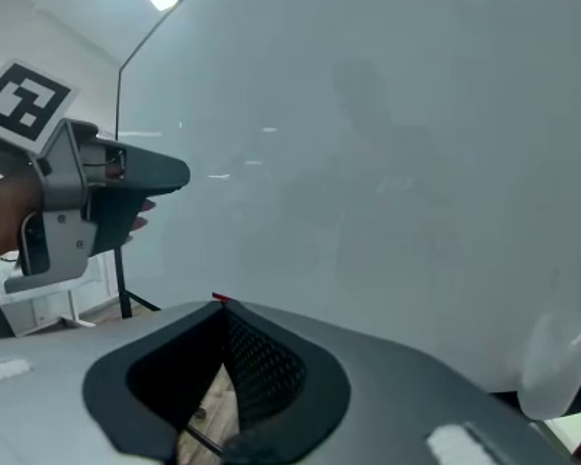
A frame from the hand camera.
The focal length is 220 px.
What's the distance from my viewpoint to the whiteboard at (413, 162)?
Approximately 243mm
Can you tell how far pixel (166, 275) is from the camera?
Approximately 492mm
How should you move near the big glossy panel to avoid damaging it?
Slowly and gently, without scraping its surface.
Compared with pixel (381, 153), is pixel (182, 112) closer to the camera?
No
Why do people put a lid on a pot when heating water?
To trap heat so it boils faster.
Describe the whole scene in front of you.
You are facing a large, pale, shiny board with faint reflections on it. On the left, a hand holds a grey gripper device with a black-and-white square marker attached. Your own grey gripper jaws fill the bottom of the view, with a bit of wood-look floor visible between them.
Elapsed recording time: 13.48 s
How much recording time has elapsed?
The elapsed recording time is 13.48 seconds.
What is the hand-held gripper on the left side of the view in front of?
It is in front of a large, pale, glossy board.
